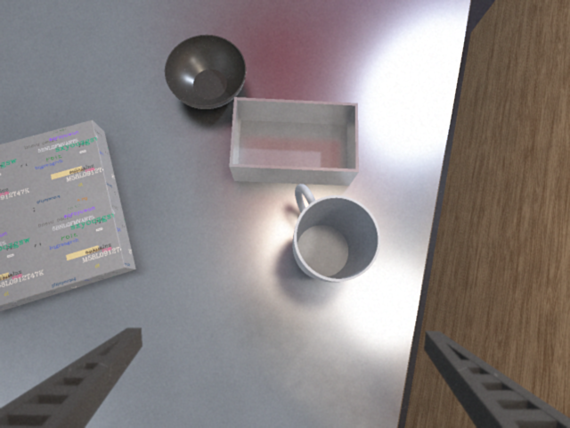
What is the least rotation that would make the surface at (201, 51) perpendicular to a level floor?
44 deg

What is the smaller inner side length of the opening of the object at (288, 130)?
3.8 in

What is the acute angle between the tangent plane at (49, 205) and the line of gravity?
90 deg

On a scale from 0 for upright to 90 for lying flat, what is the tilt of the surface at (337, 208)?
2 deg

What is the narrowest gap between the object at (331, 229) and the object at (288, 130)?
1.1 in

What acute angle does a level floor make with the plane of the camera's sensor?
13 deg

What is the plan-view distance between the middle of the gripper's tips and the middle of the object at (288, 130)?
9.1 in

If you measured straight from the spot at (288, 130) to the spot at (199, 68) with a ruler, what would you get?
7.0 in

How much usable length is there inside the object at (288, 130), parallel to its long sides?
6.6 in

